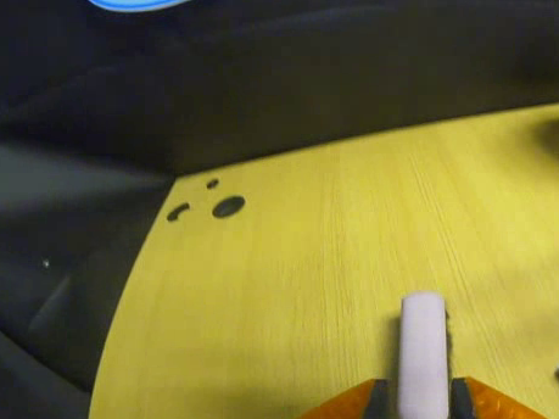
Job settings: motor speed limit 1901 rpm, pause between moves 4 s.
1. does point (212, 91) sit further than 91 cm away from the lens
no
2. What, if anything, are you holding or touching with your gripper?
Apparently a pale, rounded bar between the fingers
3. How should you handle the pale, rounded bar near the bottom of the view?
Grip it gently by its sides and lift it straight up so that it doesn't slip or roll.
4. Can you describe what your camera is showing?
A yellow wood-grain surface with dark panels around it, a few small dark items lying on it, part of something blue at the top edge, and a pale rounded bar near orange and black gripper fingers.
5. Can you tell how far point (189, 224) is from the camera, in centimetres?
~56.8 cm
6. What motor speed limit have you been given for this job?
1901 rpm
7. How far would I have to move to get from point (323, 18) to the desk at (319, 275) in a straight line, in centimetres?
~35.1 cm
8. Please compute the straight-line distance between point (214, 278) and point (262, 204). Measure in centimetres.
~14.8 cm
